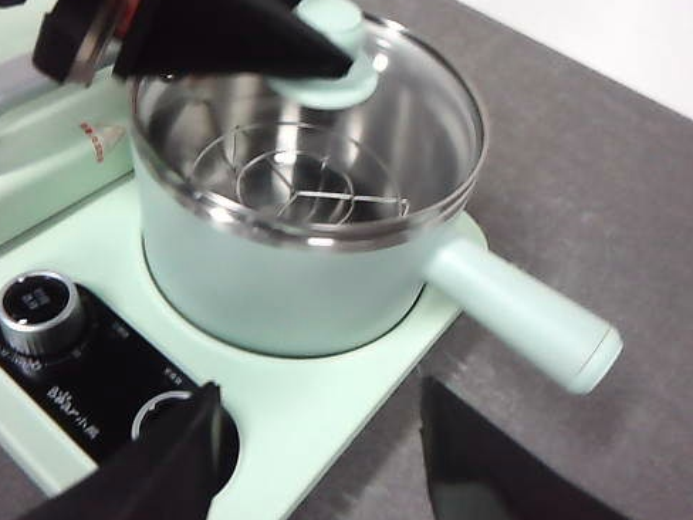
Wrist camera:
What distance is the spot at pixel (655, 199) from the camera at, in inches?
The camera is 20.1 inches from the spot at pixel (655, 199).
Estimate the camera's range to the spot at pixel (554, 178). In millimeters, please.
Its depth is about 504 millimeters.
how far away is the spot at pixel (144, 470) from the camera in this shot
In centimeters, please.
8.6 centimeters, roughly.
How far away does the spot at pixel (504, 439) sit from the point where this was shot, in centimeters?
I'd estimate 9.7 centimeters.
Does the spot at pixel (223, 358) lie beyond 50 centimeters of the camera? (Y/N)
N
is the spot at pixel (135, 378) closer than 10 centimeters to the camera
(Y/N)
N
